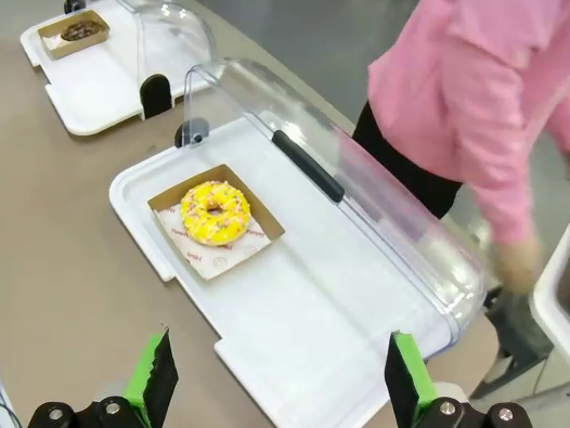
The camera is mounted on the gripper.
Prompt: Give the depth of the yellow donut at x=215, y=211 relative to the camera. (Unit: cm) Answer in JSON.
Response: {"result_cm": 53.2}

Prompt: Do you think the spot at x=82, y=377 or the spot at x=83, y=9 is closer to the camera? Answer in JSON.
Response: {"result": "spot at x=82, y=377"}

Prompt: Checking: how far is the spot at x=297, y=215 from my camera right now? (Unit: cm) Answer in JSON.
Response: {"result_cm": 56.5}

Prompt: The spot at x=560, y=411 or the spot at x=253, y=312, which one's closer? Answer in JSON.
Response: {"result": "spot at x=253, y=312"}

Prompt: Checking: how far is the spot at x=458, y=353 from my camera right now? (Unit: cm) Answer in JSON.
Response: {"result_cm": 49.0}

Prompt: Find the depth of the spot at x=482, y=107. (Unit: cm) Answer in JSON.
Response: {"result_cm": 42.4}

